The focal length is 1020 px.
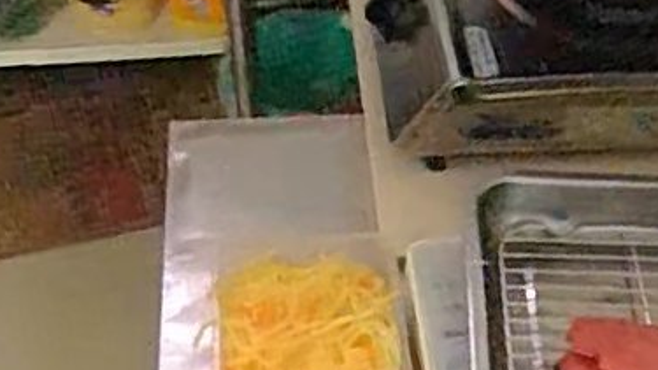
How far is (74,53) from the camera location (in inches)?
92.91

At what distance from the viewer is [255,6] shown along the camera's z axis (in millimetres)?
2145

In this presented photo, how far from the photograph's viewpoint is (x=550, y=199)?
0.779 metres

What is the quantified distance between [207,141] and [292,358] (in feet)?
1.071

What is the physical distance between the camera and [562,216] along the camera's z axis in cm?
78.5

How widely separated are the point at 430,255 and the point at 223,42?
5.067ft

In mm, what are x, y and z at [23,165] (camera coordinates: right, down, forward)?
(-692, -42, 2322)

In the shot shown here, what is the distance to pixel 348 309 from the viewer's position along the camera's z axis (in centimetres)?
74.5

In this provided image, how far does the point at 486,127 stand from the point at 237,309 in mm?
293

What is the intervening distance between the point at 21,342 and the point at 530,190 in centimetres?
134.9

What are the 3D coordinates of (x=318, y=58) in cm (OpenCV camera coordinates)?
(-2.3, -27.7, 226.0)

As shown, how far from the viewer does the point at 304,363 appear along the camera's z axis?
2.317 feet

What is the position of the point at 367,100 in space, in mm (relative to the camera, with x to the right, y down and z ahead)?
(38, -81, 993)

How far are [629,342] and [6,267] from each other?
150.1 centimetres

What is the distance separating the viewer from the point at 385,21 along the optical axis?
98.8 cm

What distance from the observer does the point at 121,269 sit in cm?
195.2

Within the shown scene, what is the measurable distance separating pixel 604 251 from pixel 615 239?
0.063 ft

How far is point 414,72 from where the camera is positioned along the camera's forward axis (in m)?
0.991
